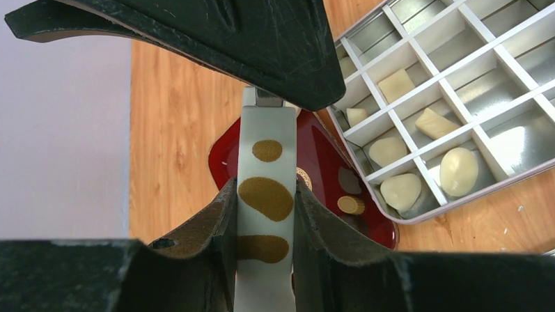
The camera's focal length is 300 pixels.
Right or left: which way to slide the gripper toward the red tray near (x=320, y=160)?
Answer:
right
